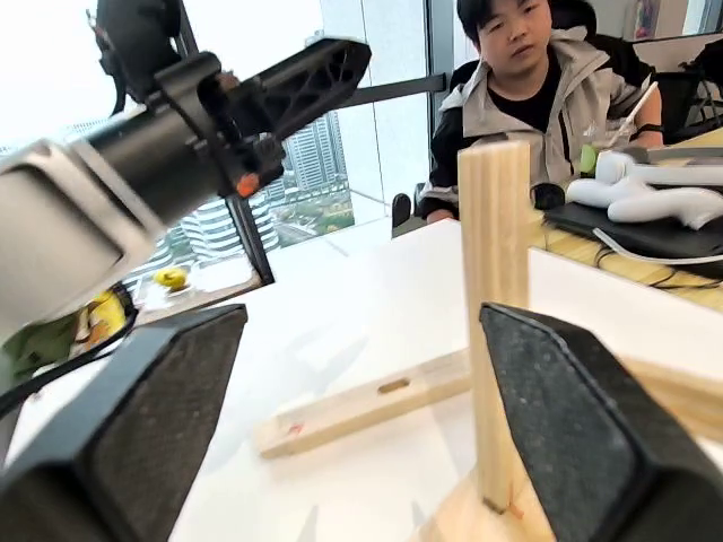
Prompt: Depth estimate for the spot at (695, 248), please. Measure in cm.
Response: 43.9 centimeters

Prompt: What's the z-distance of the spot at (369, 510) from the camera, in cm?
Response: 24.6 centimeters

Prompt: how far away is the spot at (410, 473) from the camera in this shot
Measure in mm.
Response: 264 millimeters

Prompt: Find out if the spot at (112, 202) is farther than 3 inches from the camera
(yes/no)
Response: yes

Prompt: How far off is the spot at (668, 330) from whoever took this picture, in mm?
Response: 352 millimeters

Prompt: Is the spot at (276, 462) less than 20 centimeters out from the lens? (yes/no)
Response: no

